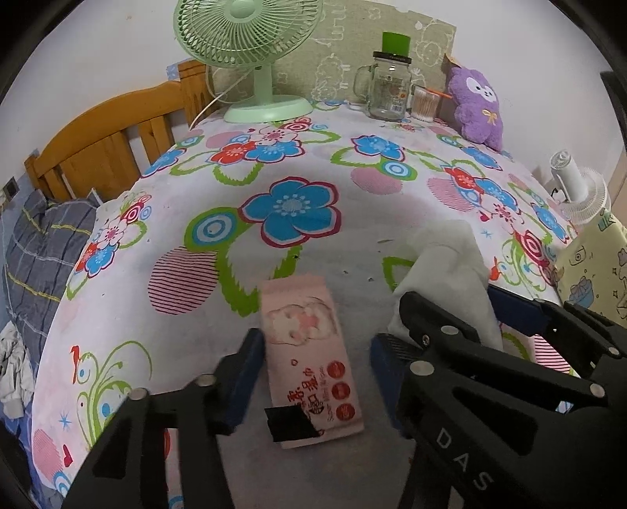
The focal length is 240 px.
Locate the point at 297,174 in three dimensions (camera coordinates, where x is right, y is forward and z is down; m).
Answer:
(-0.019, 0.227, -0.099)

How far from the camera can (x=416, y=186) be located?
22.5 cm

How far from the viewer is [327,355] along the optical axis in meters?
0.113

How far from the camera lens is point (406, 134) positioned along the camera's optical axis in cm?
33.0

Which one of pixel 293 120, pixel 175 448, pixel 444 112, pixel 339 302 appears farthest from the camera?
pixel 444 112

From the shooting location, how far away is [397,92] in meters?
0.327

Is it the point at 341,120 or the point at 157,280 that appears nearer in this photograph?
the point at 157,280

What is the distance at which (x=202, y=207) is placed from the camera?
19.4 centimetres

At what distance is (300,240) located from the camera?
0.170m

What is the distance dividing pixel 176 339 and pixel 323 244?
11.5cm

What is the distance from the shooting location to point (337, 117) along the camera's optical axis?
362mm

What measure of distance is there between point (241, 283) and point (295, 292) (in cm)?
3.8

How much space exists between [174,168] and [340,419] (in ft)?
1.036

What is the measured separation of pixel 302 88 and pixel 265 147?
0.313 m

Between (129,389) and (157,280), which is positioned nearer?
(129,389)

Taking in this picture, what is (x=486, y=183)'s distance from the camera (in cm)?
25.3

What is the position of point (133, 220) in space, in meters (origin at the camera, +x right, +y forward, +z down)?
(-0.182, 0.185, -0.053)

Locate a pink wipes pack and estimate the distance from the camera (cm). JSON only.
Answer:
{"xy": [310, 352], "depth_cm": 11.3}
